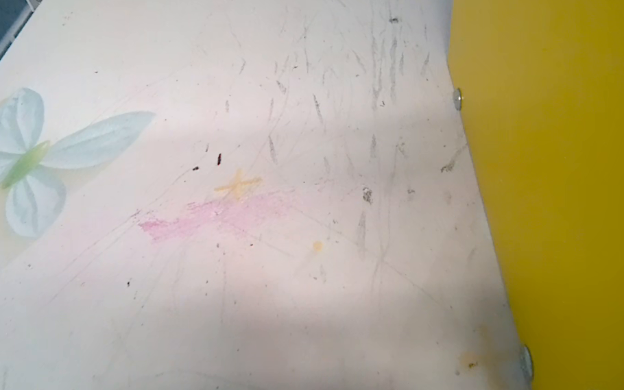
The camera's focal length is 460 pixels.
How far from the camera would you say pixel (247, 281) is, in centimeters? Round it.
~21 centimeters
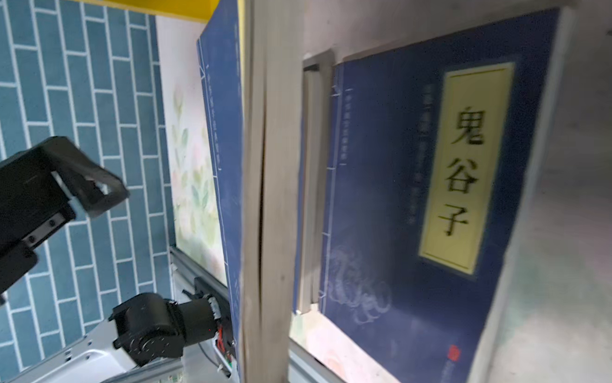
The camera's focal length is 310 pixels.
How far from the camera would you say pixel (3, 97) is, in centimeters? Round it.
~52 centimeters
